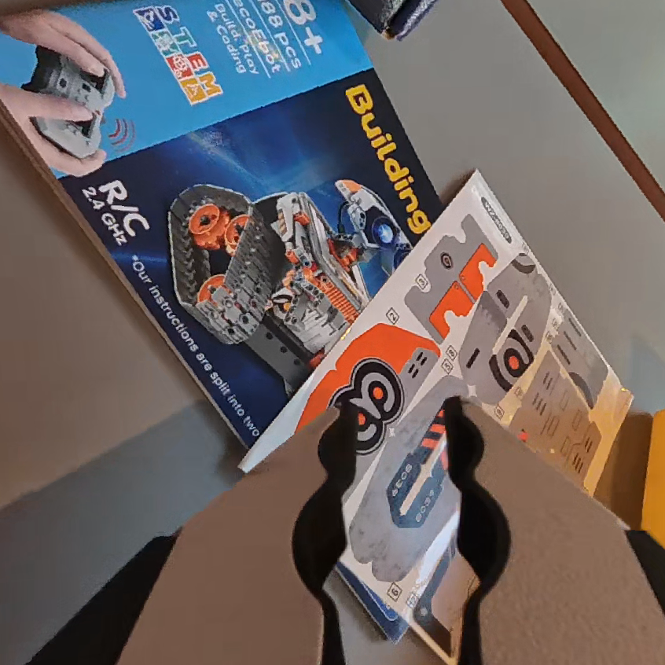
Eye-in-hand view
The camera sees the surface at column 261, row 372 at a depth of 18.2 centimetres.
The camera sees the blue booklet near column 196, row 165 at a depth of 19.1 centimetres.
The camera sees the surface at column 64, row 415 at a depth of 15.2 centimetres.
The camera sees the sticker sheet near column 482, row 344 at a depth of 24.0 centimetres.
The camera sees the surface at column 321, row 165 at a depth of 21.8 centimetres.
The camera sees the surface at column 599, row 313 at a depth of 30.0 centimetres.
